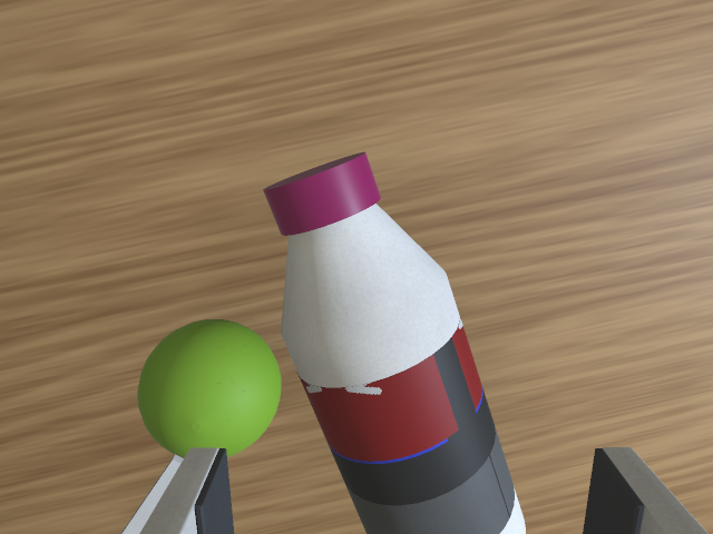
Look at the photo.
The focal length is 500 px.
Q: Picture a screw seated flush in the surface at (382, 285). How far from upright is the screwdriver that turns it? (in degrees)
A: 31
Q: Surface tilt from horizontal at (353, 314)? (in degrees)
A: 27
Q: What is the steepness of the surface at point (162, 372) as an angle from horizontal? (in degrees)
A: 50
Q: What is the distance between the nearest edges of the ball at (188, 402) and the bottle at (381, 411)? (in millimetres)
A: 7
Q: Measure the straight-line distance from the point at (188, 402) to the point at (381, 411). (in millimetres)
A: 52
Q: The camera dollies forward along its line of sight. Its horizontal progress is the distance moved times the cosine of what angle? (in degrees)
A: 75
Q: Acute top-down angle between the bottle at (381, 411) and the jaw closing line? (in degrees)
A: 71
